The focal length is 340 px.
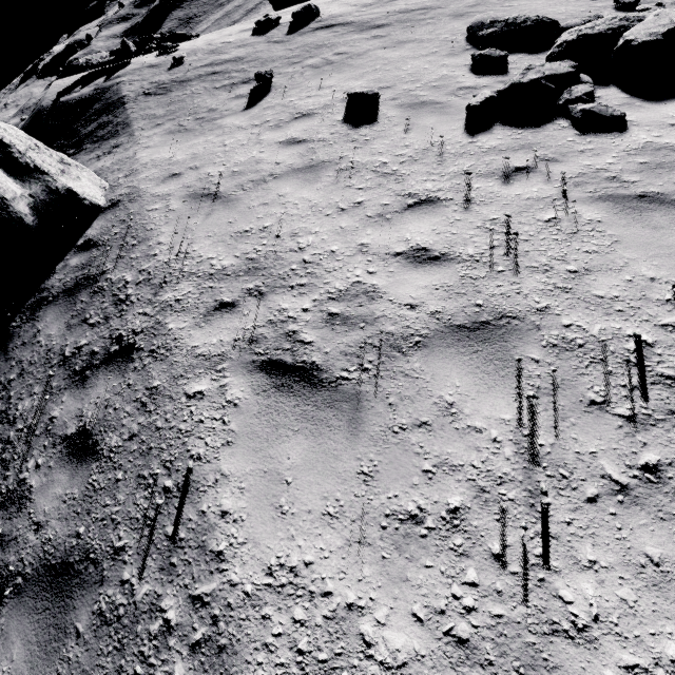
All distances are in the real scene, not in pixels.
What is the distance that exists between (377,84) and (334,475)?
7.90 metres

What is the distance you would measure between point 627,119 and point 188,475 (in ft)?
23.1

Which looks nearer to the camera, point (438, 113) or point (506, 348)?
point (506, 348)

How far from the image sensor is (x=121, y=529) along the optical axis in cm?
281

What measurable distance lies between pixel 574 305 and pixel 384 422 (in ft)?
6.81

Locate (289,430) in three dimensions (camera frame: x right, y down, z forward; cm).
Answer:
(-41, 79, 285)

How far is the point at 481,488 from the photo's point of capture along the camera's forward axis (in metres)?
2.39

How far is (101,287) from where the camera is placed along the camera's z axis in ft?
16.4

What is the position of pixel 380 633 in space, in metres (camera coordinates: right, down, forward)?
(0.26, 1.78, 2.03)

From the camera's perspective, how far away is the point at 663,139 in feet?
14.1

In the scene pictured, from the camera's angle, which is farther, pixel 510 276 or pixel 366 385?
pixel 510 276

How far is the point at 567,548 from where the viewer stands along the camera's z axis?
2.12 meters

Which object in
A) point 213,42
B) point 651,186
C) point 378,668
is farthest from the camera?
point 213,42

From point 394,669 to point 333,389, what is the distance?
5.99 ft

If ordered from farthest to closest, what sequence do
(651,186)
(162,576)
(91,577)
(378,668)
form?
(651,186), (91,577), (162,576), (378,668)

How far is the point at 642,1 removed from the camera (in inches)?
297

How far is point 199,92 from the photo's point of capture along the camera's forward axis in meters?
9.88

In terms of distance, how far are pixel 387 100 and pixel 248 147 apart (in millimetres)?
2857

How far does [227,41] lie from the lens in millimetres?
12844

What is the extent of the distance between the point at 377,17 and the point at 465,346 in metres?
12.8

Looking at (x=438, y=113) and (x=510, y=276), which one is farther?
(x=438, y=113)

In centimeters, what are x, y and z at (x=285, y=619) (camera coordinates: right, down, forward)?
(-33, 178, 213)

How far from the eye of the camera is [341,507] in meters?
2.46
